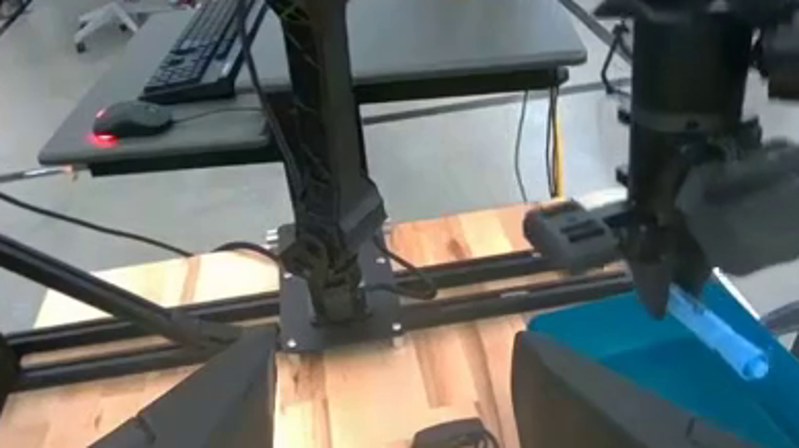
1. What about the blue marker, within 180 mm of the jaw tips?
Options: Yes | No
No
